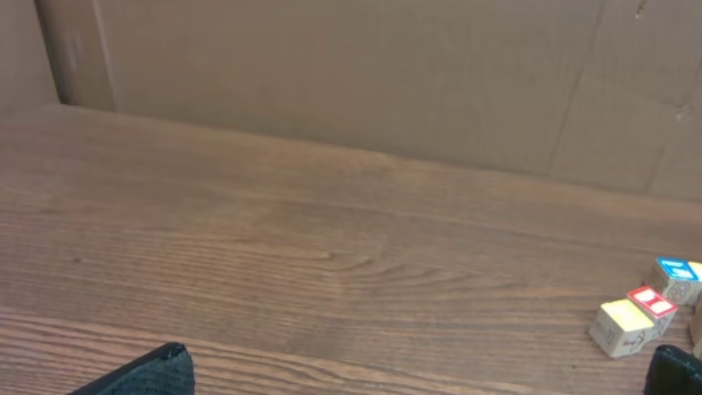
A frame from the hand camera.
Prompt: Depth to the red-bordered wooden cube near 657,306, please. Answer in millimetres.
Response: The depth is 347 mm.

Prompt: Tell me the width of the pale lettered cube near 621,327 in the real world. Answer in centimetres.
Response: My estimate is 4.1 cm.

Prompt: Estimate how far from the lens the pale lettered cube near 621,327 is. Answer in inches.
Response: Somewhere near 12.6 in.

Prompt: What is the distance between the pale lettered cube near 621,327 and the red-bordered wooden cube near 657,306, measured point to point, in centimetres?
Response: Around 5.0 cm, point to point.

